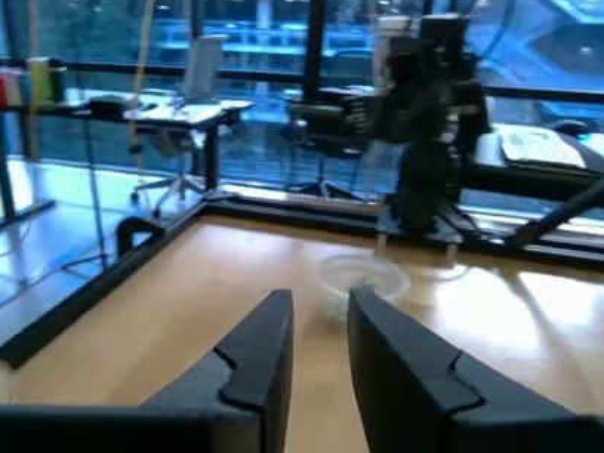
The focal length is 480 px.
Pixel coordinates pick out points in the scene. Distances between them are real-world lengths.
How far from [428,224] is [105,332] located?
51.2 centimetres

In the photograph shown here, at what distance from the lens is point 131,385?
42.5cm

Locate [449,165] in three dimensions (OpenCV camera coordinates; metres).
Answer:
(0.217, -0.091, 0.733)

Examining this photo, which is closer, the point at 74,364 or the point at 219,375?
the point at 219,375

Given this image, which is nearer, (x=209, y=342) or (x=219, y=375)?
(x=219, y=375)

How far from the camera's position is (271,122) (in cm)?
340.5

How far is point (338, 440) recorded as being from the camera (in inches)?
15.56

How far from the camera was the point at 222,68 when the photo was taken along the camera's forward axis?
3365 mm

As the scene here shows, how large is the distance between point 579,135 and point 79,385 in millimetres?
1410

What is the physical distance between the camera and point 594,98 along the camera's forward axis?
3.117m

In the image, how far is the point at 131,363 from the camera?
45.4 centimetres

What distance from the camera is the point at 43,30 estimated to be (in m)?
3.383

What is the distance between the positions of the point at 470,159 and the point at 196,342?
807 mm

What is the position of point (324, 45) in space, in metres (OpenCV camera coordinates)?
(0.053, -0.440, 1.172)

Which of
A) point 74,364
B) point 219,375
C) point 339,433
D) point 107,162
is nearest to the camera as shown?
point 219,375

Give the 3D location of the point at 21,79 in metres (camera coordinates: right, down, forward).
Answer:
(-1.383, -0.727, 2.238)

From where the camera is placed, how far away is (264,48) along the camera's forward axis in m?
3.258

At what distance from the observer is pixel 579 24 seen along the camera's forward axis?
2.980 meters

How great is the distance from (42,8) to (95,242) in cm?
188.0

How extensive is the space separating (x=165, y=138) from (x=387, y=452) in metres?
3.273

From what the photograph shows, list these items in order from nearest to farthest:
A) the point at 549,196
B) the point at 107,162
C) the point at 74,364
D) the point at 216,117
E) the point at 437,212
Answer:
the point at 74,364
the point at 437,212
the point at 549,196
the point at 216,117
the point at 107,162

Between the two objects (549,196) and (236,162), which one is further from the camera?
(236,162)

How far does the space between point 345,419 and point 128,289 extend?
0.318 meters
